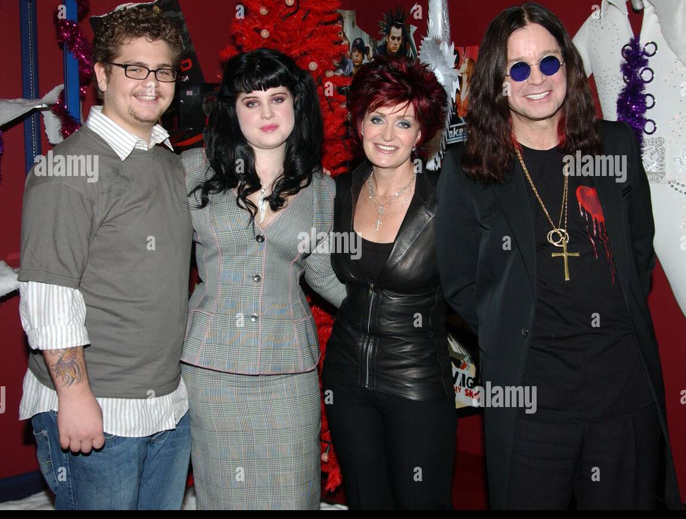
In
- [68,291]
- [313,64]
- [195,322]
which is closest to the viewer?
[68,291]

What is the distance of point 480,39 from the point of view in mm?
3894

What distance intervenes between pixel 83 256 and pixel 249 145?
743 mm

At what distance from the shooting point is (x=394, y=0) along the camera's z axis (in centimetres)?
449

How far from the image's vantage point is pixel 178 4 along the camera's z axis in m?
4.02

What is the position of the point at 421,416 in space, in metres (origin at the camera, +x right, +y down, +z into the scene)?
(0.26, 0.53, 2.29)

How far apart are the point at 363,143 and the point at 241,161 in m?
0.45

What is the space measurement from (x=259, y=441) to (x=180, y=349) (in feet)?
1.36

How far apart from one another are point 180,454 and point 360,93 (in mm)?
1408

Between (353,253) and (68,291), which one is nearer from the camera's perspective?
(68,291)

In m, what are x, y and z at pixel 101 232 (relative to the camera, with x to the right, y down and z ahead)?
(-0.73, -0.08, 2.03)

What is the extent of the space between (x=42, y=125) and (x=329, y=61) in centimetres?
159

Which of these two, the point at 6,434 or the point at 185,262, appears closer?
the point at 185,262

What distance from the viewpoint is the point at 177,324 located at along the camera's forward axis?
2.20 m

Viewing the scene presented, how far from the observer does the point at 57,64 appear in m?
3.70

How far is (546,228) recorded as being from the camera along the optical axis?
2.03 meters

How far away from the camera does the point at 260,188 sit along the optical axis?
238cm

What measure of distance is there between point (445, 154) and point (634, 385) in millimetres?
944

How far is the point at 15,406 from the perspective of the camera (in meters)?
3.70

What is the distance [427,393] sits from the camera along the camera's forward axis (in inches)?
90.5

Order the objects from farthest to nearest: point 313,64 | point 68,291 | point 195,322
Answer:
point 313,64
point 195,322
point 68,291

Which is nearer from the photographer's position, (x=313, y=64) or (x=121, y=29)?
(x=121, y=29)

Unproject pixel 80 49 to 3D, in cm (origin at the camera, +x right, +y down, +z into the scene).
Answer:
(-137, -110, 354)
